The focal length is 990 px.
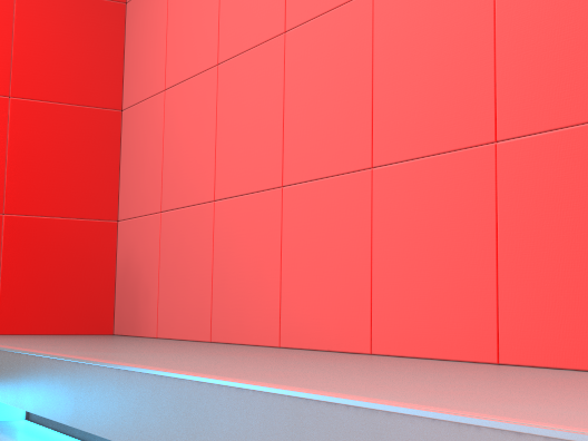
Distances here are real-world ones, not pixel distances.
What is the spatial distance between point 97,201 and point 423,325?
7.50 ft

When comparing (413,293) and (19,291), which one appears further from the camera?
(19,291)

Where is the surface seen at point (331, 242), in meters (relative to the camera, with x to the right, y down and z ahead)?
(0.11, 0.06, 2.83)

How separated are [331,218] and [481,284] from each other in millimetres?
682

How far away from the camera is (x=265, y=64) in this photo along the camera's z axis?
325cm

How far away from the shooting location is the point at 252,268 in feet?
10.7

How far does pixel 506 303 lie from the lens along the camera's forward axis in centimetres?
218

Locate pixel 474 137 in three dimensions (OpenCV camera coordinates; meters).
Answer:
(0.42, -0.19, 2.31)

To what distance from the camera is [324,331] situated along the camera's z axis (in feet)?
9.30

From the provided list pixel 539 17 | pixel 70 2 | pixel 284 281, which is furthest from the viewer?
pixel 70 2

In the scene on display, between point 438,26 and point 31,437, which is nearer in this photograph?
point 438,26

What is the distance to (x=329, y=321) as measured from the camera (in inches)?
111

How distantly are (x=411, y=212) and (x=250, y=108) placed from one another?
3.31 feet

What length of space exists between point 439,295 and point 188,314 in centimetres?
149

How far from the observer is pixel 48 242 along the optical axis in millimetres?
4238

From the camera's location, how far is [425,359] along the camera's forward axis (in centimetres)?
242

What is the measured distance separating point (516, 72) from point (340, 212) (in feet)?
2.54

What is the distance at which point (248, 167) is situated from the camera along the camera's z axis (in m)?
3.31

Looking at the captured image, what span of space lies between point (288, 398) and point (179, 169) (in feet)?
8.25

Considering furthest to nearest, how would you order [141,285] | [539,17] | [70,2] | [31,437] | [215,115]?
[70,2] → [141,285] → [215,115] → [31,437] → [539,17]

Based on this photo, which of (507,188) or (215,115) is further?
(215,115)

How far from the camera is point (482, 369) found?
2.01 meters

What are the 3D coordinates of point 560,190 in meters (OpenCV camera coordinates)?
(0.56, -0.06, 2.05)
